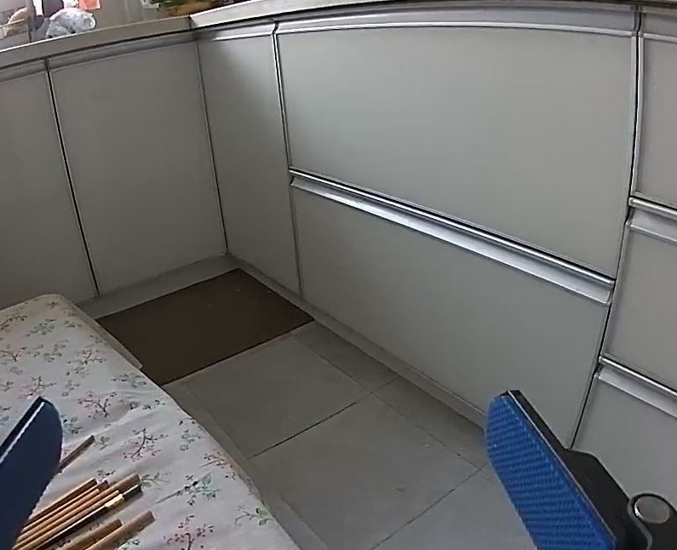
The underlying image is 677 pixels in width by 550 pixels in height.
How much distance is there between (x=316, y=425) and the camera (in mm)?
991

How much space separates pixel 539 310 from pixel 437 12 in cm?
43.5

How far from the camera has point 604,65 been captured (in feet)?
1.65

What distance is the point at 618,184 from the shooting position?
541mm

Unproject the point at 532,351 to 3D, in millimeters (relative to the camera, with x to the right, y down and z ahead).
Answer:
(288, 112, 734)

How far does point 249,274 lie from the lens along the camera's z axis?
1.55 metres

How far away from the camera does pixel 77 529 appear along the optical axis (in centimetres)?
41.8

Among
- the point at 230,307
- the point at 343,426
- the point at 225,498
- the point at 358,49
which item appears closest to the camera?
the point at 225,498

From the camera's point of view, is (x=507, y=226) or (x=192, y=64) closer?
(x=507, y=226)

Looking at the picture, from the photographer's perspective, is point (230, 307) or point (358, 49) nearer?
point (358, 49)

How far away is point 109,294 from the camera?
1.33m

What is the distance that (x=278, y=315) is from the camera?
1.36 metres

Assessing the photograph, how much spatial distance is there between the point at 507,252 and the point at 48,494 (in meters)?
0.65

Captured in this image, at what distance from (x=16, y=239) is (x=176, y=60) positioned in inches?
24.17

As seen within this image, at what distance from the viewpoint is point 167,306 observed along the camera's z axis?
4.631ft

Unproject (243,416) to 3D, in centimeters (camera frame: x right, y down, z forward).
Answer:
(-18.5, 28.6, 101.8)

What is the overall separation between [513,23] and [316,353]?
2.761 ft

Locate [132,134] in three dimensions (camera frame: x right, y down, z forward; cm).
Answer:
(-51.6, -35.5, 122.3)

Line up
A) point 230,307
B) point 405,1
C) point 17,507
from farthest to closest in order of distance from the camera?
point 230,307
point 405,1
point 17,507

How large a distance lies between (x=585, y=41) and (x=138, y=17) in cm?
151.7

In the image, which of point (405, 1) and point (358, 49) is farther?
point (358, 49)

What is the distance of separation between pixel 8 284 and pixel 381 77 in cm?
101.7

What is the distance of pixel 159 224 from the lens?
53.45 inches
